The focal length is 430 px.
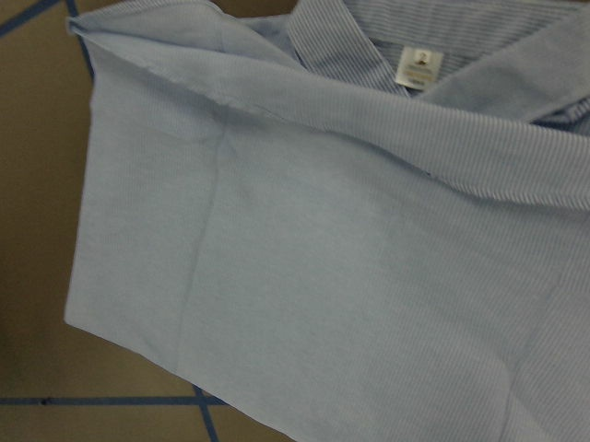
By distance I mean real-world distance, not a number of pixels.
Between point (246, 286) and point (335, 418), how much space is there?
0.115 meters

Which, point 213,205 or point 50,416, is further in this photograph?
point 50,416

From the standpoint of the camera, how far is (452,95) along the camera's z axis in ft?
0.789

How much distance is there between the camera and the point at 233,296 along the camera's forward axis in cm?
33.1

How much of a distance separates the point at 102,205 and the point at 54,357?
0.751ft

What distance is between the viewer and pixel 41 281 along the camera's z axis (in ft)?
1.488

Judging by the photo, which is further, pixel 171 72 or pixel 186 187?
pixel 186 187

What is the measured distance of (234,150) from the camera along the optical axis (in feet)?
1.017

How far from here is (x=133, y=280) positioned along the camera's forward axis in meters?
0.367

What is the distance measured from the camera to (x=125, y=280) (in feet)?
1.215

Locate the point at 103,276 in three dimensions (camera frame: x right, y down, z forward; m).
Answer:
(-0.173, 0.051, 0.383)

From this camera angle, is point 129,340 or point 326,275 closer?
point 326,275

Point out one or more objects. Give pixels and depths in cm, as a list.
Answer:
- neck label (418,66): 24.6 cm

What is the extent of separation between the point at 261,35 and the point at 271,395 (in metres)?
0.262

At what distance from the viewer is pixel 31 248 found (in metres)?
0.444

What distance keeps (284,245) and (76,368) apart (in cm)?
32.3

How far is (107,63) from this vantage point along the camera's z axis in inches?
12.68

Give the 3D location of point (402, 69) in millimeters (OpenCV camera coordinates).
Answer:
(62, -88, 250)
